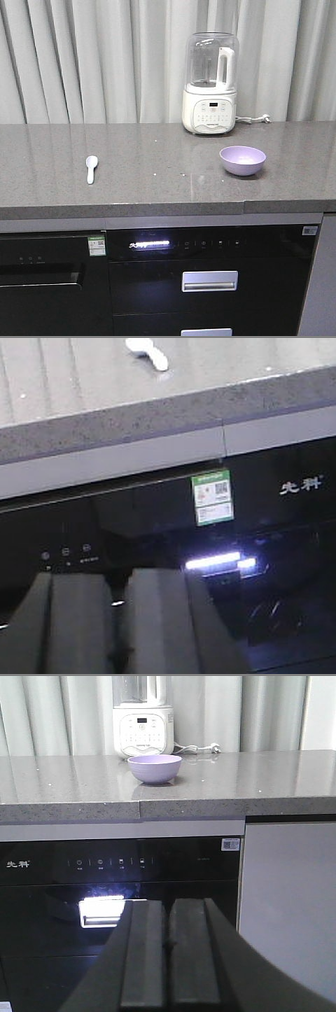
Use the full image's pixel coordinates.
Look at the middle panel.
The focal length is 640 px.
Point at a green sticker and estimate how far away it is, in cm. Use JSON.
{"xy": [211, 496], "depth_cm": 75.9}
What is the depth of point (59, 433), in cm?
71.1
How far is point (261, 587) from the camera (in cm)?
81.5
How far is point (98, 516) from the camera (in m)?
0.749
